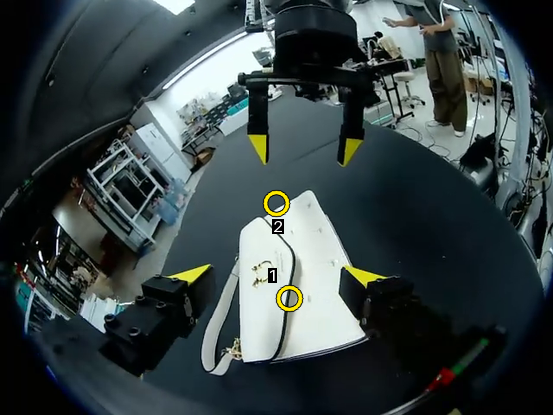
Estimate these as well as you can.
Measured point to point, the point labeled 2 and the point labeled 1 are 24.3 centimeters apart.
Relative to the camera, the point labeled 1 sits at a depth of 16.1 centimeters.
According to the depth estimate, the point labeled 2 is 38.5 centimeters from the camera.
